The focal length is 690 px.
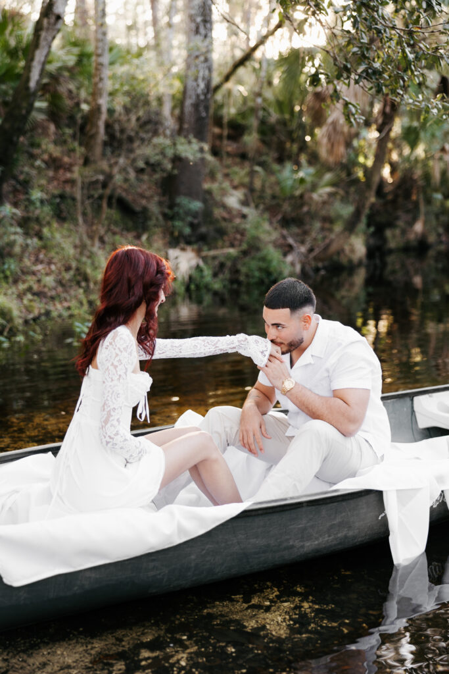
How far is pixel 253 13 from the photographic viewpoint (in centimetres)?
2788

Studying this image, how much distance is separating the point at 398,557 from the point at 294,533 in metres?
0.63

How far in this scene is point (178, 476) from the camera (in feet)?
12.5

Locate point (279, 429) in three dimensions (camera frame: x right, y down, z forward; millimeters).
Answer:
(347, 581, 4332)

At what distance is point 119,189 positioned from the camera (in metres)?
18.1

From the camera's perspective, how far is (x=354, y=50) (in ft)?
17.5

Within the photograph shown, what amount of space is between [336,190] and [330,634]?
2039 cm

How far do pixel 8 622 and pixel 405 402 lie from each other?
11.5ft

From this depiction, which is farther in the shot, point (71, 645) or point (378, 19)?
point (378, 19)

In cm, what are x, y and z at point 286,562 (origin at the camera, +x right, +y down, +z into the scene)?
(33, 120, 366)

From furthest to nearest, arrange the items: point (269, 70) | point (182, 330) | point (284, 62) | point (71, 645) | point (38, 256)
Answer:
1. point (269, 70)
2. point (284, 62)
3. point (38, 256)
4. point (182, 330)
5. point (71, 645)

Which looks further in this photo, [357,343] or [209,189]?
[209,189]

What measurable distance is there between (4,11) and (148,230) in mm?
6685

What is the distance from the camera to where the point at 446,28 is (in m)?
5.26

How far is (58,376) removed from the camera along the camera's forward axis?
29.0 feet

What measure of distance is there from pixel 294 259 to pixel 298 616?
18.1 metres

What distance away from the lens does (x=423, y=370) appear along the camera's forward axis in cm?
880

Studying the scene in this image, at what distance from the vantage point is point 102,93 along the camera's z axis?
1559 centimetres

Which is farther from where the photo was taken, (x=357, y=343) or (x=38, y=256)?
(x=38, y=256)

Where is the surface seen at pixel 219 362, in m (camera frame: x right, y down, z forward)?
(-0.08, 0.37, 9.99)

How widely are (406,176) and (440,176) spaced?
243cm

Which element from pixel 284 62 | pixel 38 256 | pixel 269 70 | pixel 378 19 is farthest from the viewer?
pixel 269 70

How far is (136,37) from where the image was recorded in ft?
104
